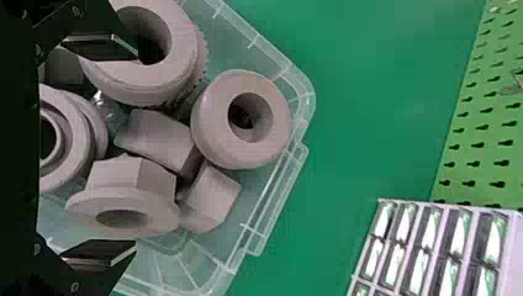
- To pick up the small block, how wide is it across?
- ~2 inches
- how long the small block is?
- ~3 inches
